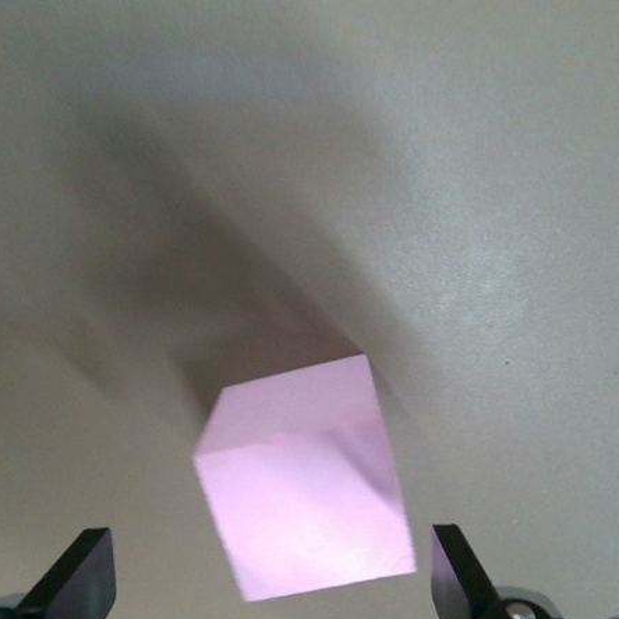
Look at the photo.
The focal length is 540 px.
Query: How far the fingers are from the purple block?
A) 21 millimetres B) 10 millimetres
Result: A
